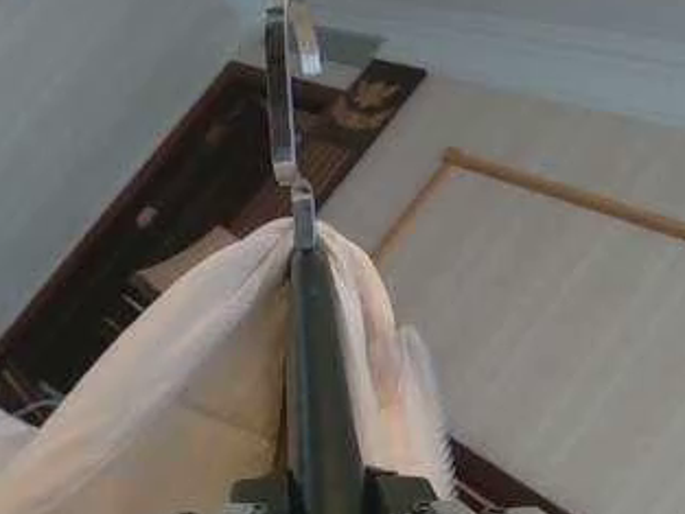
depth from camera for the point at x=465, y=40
308.6 cm
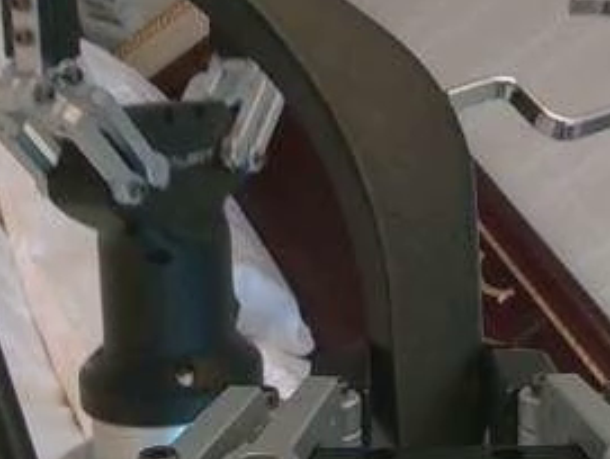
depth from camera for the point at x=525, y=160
199.6 cm
